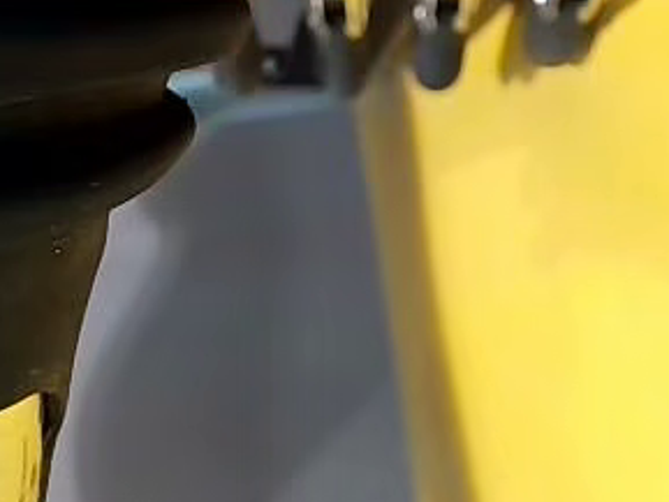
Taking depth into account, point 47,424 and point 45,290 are 2.1 cm apart.
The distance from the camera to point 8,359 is 7.0 cm.
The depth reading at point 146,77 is 6.2 cm.
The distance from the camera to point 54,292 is 6.9 cm.
